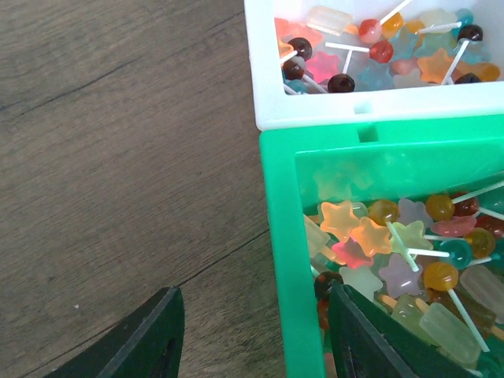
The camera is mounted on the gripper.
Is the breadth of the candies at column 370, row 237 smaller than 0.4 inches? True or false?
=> false
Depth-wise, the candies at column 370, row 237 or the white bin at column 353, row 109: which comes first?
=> white bin
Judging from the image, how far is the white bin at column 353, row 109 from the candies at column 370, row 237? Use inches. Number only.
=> 3.0
